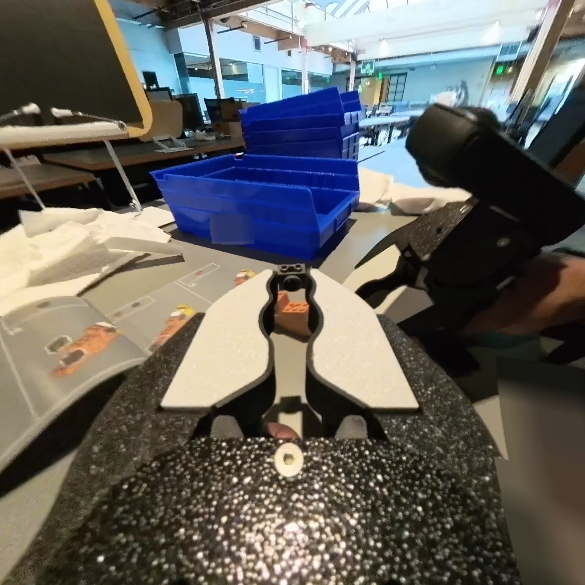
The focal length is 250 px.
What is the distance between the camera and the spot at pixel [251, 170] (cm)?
About 53.0 cm.

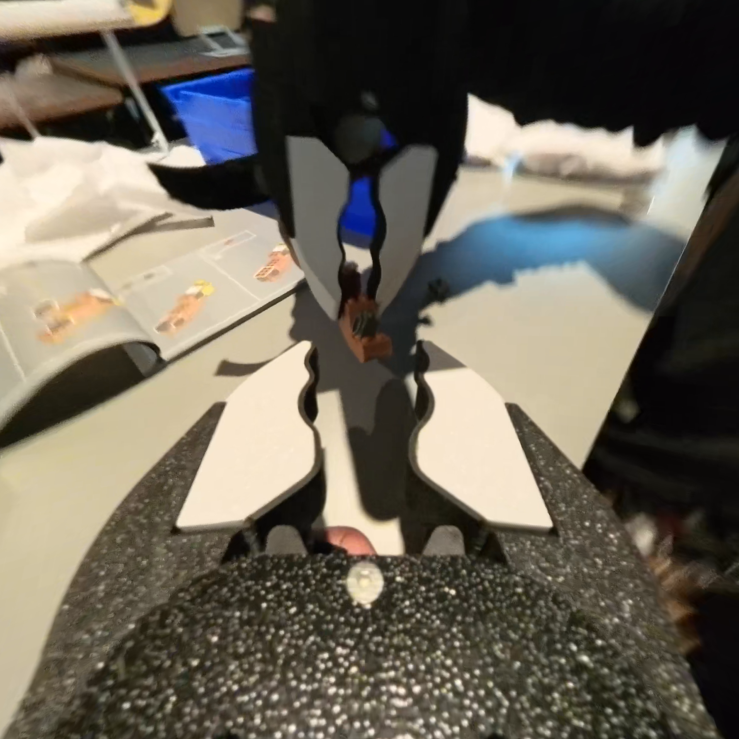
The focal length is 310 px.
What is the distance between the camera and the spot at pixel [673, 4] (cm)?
About 17.0 cm.

